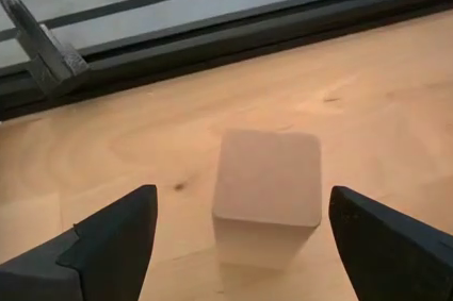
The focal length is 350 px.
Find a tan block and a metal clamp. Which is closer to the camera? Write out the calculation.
Tan block: pixel (270, 187), depth ~ 9.9 cm
Metal clamp: pixel (42, 37), depth ~ 17.8 cm
Comparison: 9.9 < 17.8
Closer: tan block
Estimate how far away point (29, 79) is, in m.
0.180
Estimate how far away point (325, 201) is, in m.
0.160
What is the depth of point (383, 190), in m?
0.158
